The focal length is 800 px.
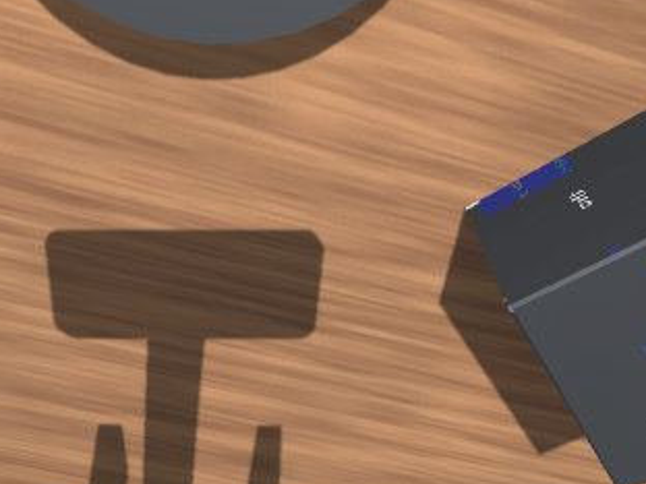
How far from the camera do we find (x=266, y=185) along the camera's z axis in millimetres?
200

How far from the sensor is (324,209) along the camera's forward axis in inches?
8.04

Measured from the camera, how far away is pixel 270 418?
240 millimetres

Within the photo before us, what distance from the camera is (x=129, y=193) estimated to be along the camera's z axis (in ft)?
0.649

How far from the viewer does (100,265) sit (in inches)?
8.18

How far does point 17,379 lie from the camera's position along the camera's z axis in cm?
22.6
